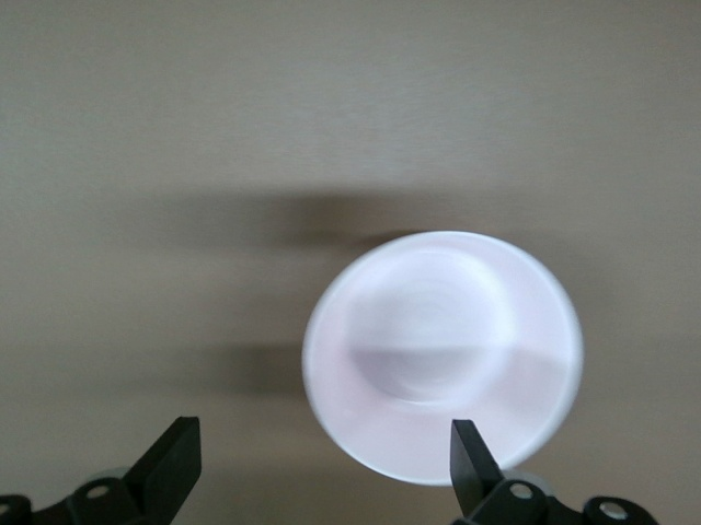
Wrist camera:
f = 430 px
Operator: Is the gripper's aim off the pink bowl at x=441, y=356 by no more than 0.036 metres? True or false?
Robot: False.
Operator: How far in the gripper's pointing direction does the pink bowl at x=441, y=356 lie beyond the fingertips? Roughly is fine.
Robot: About 0.07 metres.
